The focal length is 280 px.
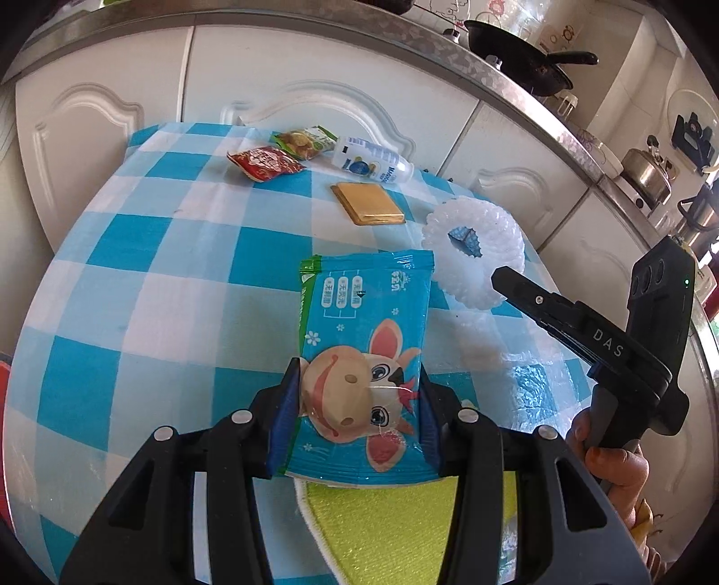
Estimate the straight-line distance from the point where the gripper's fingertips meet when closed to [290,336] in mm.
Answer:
45

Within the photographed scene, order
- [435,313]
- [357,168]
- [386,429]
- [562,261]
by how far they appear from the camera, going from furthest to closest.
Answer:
1. [562,261]
2. [357,168]
3. [435,313]
4. [386,429]

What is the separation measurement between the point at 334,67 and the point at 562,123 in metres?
0.39

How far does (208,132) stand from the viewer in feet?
0.88

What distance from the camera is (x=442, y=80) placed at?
0.28m

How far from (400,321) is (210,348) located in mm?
99

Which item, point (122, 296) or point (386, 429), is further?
point (122, 296)

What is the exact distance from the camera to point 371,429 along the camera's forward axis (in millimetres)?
95

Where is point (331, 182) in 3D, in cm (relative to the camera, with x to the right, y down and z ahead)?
(-2.5, -11.9, 27.6)

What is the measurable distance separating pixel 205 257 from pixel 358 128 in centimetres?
29.0

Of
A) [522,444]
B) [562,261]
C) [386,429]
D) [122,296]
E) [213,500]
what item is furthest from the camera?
[562,261]

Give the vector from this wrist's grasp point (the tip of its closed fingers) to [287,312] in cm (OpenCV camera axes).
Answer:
(-4.1, -2.4, 3.3)

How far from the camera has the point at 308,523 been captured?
89mm

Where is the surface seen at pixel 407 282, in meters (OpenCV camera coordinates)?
(0.022, -0.005, 0.113)

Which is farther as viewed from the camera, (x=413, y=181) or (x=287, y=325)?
(x=413, y=181)

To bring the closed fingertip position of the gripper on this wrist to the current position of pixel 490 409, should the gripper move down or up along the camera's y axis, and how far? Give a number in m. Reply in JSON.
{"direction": "down", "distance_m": 0.050}

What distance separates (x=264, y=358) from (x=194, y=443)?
0.07 meters

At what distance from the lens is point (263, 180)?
214mm

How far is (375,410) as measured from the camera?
0.320ft

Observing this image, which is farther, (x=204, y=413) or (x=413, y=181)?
(x=413, y=181)

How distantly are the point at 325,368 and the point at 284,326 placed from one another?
0.06m

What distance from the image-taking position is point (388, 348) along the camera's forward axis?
4.19 inches

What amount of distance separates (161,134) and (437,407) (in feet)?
1.27

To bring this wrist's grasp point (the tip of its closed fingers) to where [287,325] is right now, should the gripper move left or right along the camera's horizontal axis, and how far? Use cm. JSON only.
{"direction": "left", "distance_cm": 4.0}

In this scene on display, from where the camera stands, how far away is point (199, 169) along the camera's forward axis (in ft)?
0.71

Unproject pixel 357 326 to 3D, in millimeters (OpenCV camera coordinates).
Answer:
(1, 14, 114)

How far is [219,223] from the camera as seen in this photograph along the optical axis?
0.608ft
